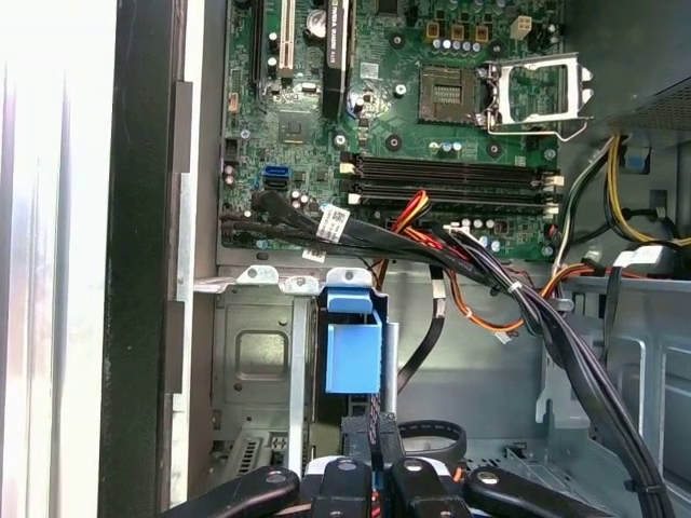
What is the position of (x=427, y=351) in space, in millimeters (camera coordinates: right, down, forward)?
(53, 56, 272)

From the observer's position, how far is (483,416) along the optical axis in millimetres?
329

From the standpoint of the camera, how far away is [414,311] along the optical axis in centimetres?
32.5

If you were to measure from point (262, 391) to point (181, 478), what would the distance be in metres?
0.164

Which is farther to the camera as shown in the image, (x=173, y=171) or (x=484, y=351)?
(x=484, y=351)

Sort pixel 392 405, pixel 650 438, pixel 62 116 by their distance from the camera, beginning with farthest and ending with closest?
pixel 62 116
pixel 650 438
pixel 392 405

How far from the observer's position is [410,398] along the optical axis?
0.325 metres

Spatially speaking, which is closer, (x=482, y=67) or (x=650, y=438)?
(x=650, y=438)

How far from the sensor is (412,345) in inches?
12.80

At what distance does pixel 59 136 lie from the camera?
303 millimetres

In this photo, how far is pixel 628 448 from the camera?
0.202 metres

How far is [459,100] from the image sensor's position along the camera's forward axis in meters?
0.310

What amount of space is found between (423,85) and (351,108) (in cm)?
5.6

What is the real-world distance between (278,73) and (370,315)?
0.662ft

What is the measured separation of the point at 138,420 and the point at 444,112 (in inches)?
10.72

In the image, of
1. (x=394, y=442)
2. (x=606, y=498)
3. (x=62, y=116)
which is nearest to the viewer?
(x=394, y=442)

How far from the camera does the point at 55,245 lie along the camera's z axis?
11.89 inches

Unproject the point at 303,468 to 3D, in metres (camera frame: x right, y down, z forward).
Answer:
(-0.015, 0.080, 0.167)

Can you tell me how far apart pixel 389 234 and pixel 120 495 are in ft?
0.534

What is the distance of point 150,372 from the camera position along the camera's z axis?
0.459 feet

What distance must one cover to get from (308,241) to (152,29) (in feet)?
0.421

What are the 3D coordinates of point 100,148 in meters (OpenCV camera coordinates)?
(-0.174, -0.083, 0.305)

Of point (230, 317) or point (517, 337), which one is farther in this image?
point (517, 337)
